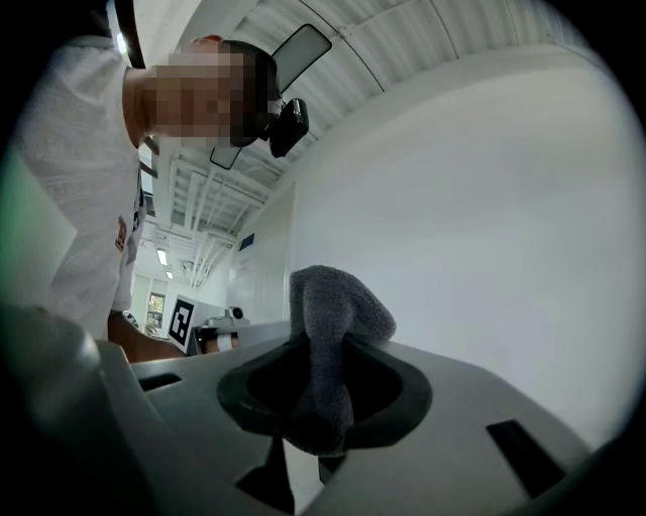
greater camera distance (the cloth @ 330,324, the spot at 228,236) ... the spot at 228,236
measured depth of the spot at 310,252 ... 0.80 meters
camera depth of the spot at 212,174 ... 1.11 meters
